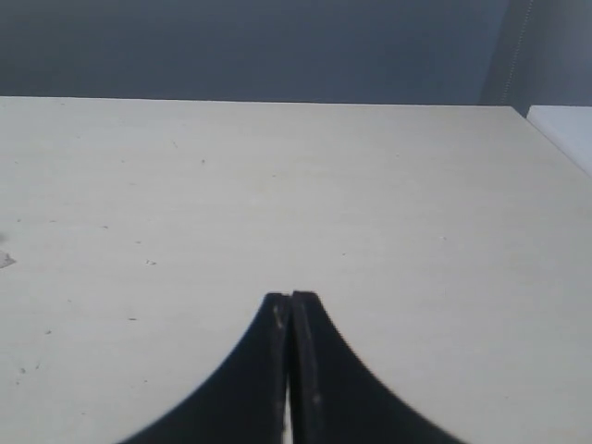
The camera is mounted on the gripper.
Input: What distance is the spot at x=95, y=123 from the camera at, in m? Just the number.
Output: 0.592
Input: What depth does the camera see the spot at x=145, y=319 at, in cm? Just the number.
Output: 33.3
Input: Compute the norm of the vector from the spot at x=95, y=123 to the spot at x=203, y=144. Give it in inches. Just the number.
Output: 6.0
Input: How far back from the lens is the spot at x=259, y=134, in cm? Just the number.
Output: 58.5
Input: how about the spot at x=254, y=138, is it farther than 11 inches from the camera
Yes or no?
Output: yes
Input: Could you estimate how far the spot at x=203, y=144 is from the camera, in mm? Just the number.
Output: 556
